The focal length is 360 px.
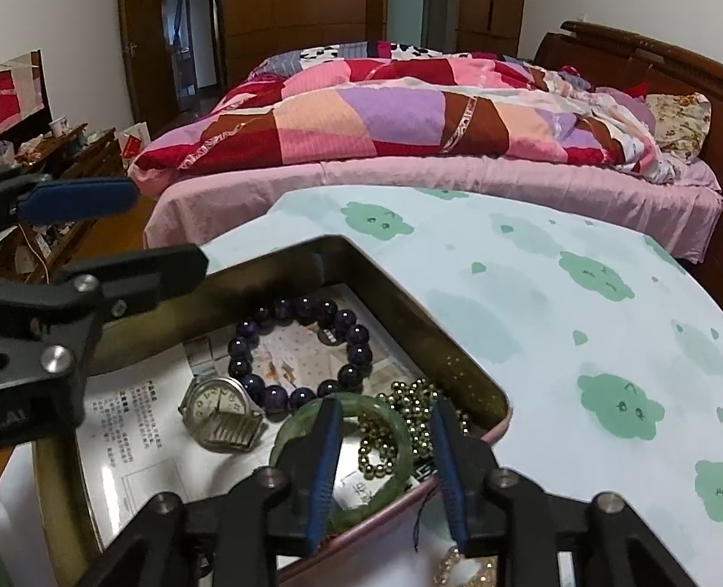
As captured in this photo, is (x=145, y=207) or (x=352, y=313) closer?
(x=352, y=313)

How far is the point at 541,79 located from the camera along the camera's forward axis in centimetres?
115.7

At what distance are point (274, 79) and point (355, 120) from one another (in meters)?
0.785

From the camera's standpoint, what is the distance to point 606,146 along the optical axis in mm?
876

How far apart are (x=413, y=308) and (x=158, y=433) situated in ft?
0.490

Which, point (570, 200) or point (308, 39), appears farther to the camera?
point (308, 39)

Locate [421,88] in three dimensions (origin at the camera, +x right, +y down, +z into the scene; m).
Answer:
(0.154, -0.559, 0.854)

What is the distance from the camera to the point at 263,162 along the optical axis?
29.24 inches

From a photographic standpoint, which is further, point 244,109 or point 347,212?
point 244,109

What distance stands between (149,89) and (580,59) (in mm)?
3578

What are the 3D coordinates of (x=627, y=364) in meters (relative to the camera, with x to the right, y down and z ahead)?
(0.177, 0.044, 0.189)

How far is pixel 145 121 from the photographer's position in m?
2.402

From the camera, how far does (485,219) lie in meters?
0.306

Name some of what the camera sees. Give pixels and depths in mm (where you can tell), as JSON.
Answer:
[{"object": "green bangle", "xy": [298, 429]}, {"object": "tin", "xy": [486, 388], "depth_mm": 143}]

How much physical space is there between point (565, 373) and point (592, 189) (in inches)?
34.27

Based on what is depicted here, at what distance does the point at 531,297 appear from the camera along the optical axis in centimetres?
23.7

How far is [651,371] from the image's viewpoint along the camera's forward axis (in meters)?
0.182

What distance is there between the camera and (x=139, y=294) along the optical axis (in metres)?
0.089
